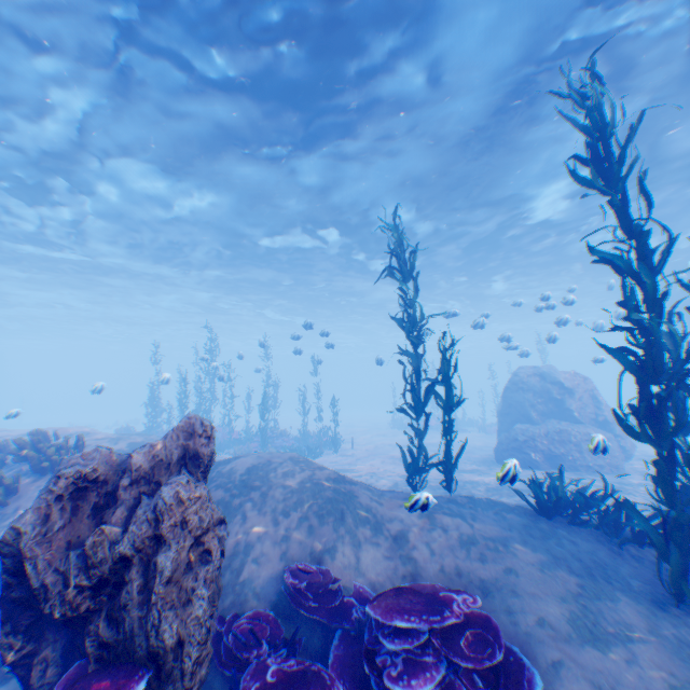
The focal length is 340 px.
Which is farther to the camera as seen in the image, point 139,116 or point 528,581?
point 139,116

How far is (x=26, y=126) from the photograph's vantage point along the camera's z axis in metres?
12.1

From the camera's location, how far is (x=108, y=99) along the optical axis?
11.1m

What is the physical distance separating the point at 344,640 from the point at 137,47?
13969 mm

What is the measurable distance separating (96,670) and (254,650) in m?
1.41

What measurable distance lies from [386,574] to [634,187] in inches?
797

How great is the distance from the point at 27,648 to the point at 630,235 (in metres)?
8.74

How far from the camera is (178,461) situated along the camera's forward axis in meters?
4.04

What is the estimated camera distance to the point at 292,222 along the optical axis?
19141 mm

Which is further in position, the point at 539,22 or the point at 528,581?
the point at 539,22

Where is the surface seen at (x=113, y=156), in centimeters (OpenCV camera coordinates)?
(-919, -748, 1371)

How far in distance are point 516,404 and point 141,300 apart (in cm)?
3419

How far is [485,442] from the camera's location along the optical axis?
2256cm

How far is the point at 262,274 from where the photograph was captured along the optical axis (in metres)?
27.3

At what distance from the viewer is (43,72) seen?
1012 centimetres

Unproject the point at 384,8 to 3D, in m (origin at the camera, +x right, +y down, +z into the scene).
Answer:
(0.97, -8.33, 8.53)

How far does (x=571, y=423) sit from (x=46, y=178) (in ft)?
82.8

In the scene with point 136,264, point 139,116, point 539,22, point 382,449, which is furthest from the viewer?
point 136,264

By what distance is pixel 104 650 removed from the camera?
3.07 m

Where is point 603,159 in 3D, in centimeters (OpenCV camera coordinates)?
(395, -284, 527)

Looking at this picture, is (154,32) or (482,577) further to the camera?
(154,32)

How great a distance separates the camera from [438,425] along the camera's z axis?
31.0 meters

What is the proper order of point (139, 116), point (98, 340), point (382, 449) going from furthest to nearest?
1. point (98, 340)
2. point (382, 449)
3. point (139, 116)
